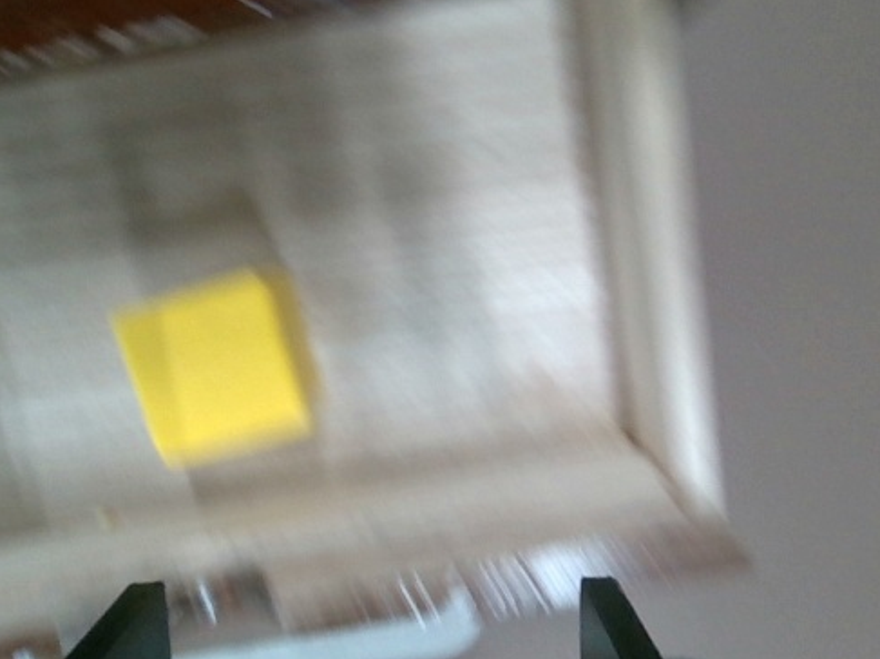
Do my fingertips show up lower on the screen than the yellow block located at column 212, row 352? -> Yes
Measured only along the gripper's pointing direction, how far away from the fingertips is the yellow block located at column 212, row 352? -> 88 millimeters
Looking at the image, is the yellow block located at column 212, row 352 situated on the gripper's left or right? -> Left
